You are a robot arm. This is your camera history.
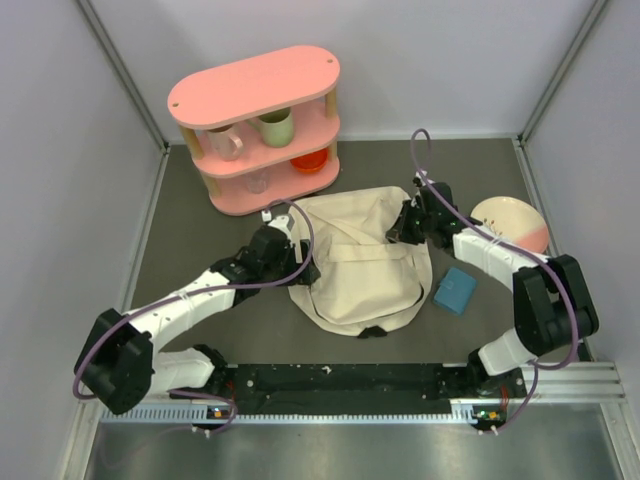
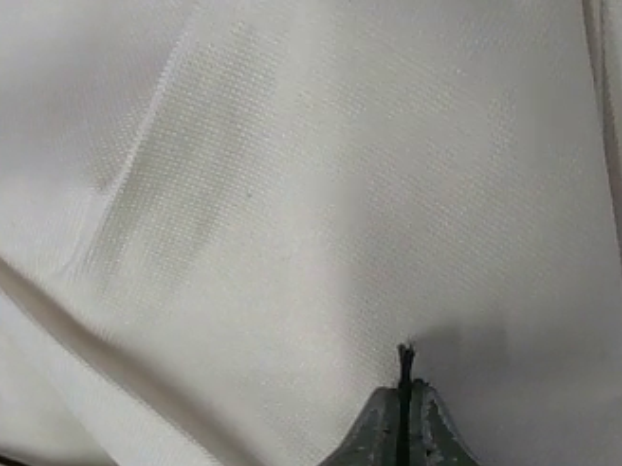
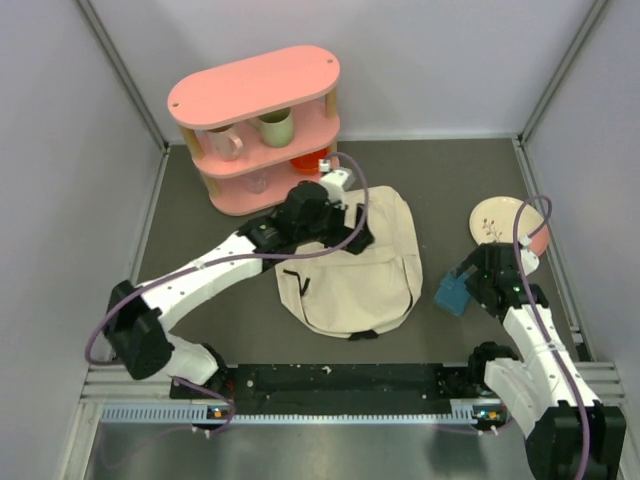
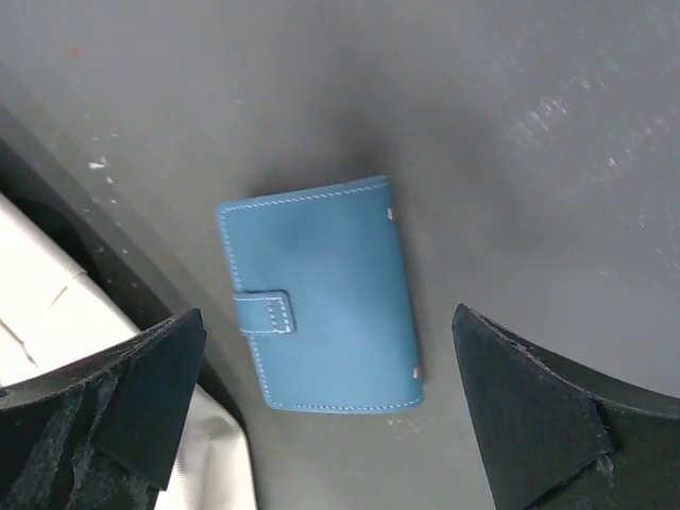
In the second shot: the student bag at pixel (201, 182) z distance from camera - 16.4 cm.
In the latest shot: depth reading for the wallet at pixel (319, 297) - 18.3 cm.
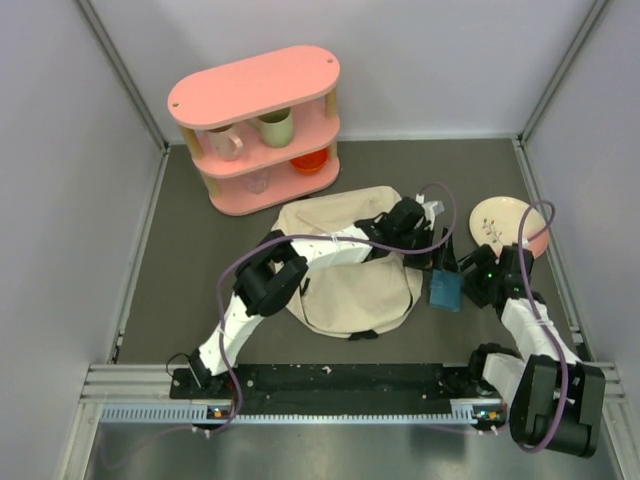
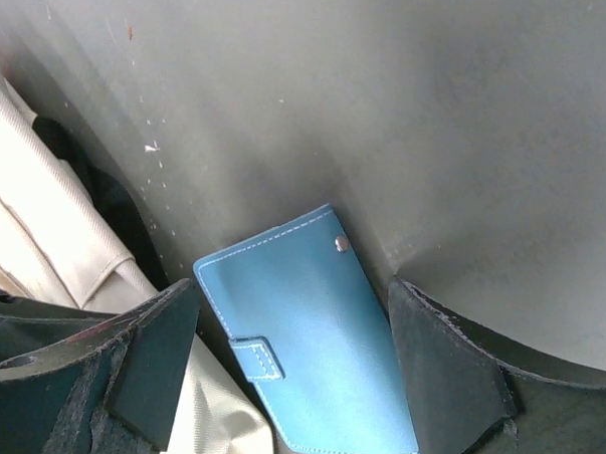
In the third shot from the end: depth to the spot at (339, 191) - 16.7 cm.
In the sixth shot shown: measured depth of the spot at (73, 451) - 6.7 cm.
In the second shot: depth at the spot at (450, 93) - 13.6 cm.
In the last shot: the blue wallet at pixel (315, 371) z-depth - 15.9 cm.
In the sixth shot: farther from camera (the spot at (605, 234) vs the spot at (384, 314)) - The spot at (384, 314).
